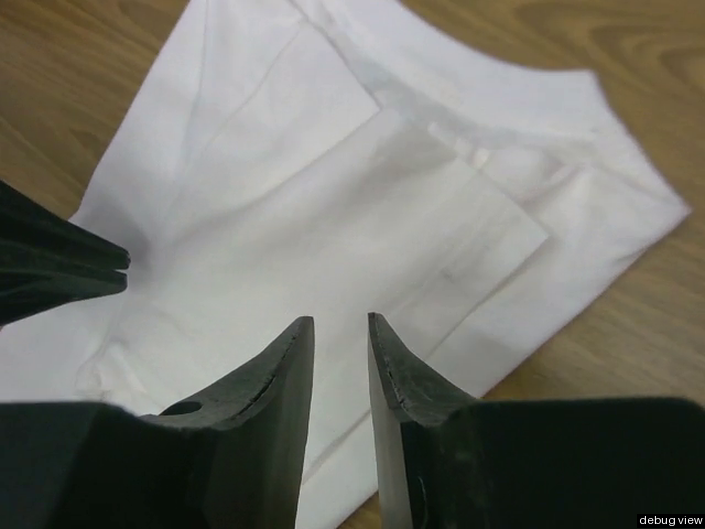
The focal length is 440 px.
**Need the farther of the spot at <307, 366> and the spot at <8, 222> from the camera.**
The spot at <8, 222> is the farther one.

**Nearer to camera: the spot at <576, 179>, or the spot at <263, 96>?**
It looks like the spot at <576, 179> is nearer.

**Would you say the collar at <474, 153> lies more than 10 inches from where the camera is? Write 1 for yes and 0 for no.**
0

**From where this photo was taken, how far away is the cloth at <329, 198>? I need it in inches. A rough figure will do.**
It's about 9 inches away.

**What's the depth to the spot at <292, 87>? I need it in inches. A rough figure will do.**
Roughly 9 inches.

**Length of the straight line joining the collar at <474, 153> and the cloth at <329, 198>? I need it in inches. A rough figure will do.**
It's about 3 inches.

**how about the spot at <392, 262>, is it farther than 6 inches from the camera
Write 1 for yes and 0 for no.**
1

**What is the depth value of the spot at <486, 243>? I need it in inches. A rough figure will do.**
That's 8 inches.

